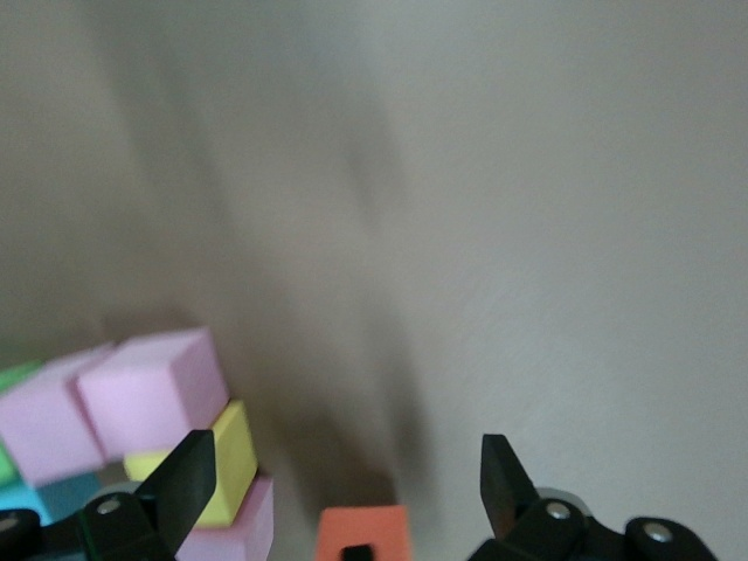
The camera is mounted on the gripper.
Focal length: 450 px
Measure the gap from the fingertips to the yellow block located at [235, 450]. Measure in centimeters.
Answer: 18.9 cm
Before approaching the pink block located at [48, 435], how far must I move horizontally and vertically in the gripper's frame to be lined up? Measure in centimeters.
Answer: left by 20.4 cm, down by 4.6 cm
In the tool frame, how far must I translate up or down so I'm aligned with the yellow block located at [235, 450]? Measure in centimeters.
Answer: down by 6.9 cm
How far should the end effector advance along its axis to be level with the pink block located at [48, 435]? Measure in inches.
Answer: 4.8 in
